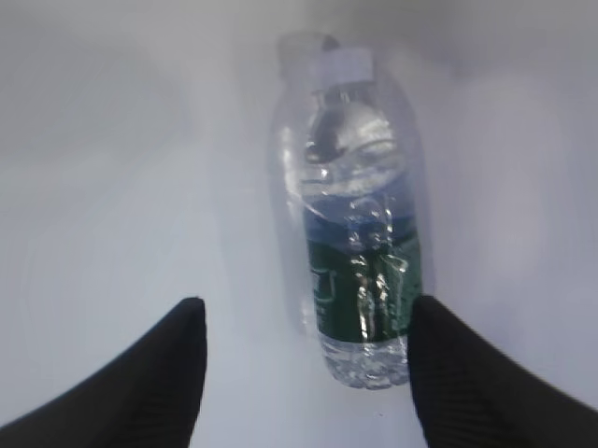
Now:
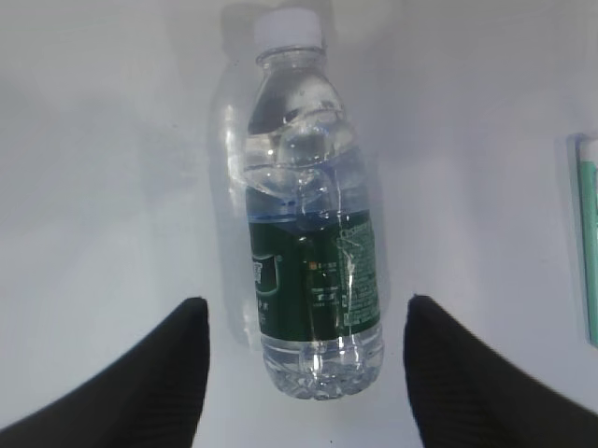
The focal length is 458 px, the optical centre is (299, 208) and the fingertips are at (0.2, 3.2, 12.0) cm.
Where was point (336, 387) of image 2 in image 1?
[385, 379]
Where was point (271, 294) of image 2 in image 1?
[327, 302]
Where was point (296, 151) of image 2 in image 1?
[348, 181]
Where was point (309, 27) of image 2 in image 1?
[360, 63]
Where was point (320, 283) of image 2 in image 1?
[371, 294]
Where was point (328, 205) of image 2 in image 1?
[378, 228]
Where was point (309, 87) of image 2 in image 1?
[360, 120]
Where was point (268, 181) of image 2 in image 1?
[323, 207]
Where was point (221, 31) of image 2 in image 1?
[278, 59]
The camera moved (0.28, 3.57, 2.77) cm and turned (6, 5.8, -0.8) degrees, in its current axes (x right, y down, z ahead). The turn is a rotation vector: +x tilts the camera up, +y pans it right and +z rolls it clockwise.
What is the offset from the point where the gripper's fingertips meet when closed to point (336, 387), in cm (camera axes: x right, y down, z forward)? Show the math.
Same point in image 1: (385, 379)
Lens distortion: small
With the camera's turn undone = (385, 379) rotated by (-6, -5.8, 0.8) degrees = (338, 434)
Shift in y = 434 - 387 = 47 px
Pixels from centre = 434 - 208 = 226 px
Depth = (focal length * move down - pixels from centre * move ahead) / shift = (458 * 3.57 - 226 * 2.77) / 47 = (1635.06 - 626.02) / 47 = 1009.04 / 47 = 21.5 cm
Right of the camera = (x - centre x) * depth / focal length = (336 - 299) * 21.5 / 458 = 1.7 cm
Down from the camera = (y - centre y) * depth / focal length = (387 - 208) * 21.5 / 458 = 8.4 cm
From the fingertips = (right, down, depth) - fingertips = (1.7, 8.4, 21.5) - (0.2, 3.2, 12.0) = (1.5, 5.2, 9.5) cm
Would the fingertips close on that exact spot? no
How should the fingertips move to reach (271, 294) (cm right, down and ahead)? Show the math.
Same point in image 1: (327, 302)
Lens distortion: small
With the camera's turn undone = (327, 302) rotated by (-6, -5.8, 0.8) degrees = (279, 353)
Shift in y = 353 - 294 = 59 px
Pixels from centre = 353 - 208 = 145 px
Depth = (focal length * move down - pixels from centre * move ahead) / shift = (458 * 3.57 - 145 * 2.77) / 59 = (1635.06 - 401.65) / 59 = 1233.41 / 59 = 20.9 cm
Right of the camera = (x - centre x) * depth / focal length = (271 - 299) * 20.9 / 458 = -1.3 cm
Down from the camera = (y - centre y) * depth / focal length = (294 - 208) * 20.9 / 458 = 3.9 cm
From the fingertips = (right, down, depth) - fingertips = (-1.3, 3.9, 20.9) - (0.2, 3.2, 12.0) = (-1.5, 0.7, 8.9) cm
Would the fingertips close on that exact spot? no
